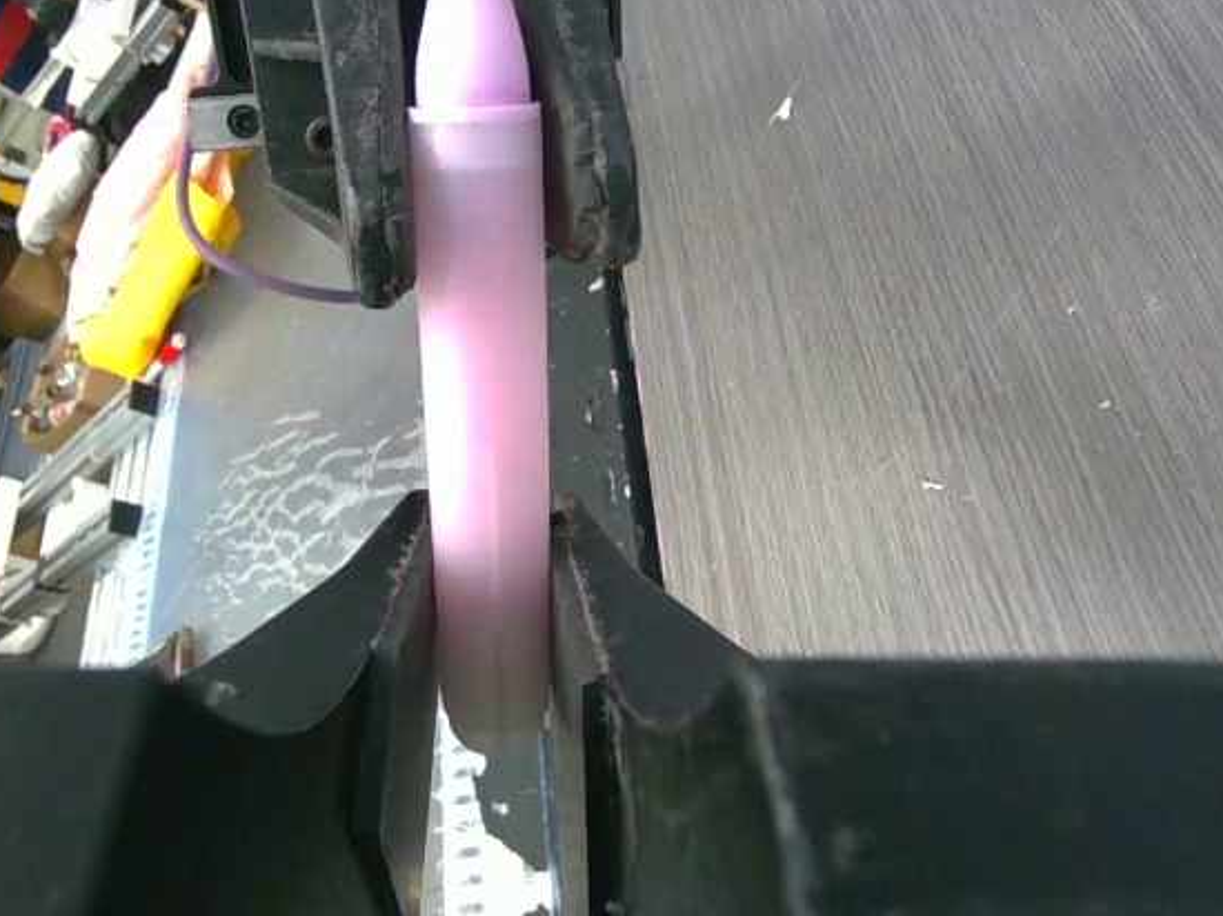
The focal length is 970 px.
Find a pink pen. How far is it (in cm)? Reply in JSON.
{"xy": [476, 181], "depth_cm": 9.8}
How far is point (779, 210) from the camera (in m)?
0.412
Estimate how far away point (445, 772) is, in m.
0.443
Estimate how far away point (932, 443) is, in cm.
32.8
